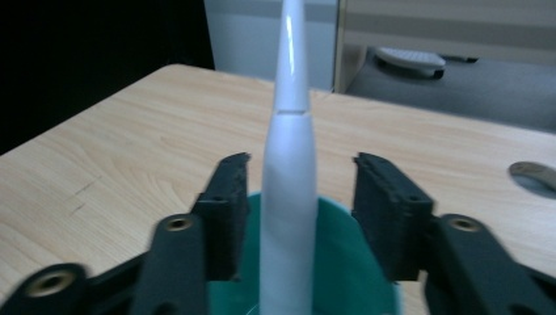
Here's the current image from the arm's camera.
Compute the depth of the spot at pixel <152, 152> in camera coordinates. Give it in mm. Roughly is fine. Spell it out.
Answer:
three hundred thirty-three millimetres
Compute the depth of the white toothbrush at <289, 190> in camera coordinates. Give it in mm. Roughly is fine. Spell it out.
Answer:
one hundred twenty-eight millimetres
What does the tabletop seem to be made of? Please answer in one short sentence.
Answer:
It seems to be made of light wood or a wood-look laminate.
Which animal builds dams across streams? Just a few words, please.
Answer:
The beaver.
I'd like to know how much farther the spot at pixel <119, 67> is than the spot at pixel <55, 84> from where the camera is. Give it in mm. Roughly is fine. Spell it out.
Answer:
one hundred seventy millimetres
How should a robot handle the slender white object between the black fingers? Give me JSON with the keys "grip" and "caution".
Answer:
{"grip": "hold it gently around the thicker part", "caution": "avoid bending or knocking the narrow end"}
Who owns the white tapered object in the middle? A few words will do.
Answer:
Can't tell from the photo.
